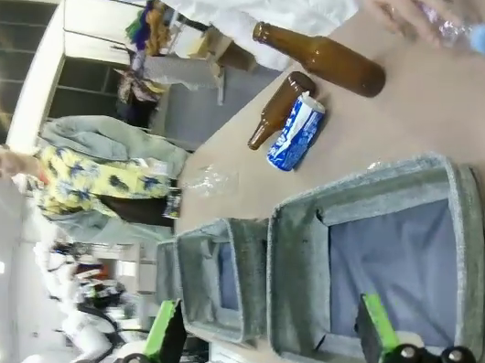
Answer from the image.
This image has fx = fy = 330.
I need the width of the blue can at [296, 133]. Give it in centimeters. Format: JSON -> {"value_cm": 5.3}
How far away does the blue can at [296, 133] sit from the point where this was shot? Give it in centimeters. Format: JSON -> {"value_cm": 52.4}
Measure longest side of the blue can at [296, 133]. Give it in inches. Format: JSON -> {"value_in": 5.2}
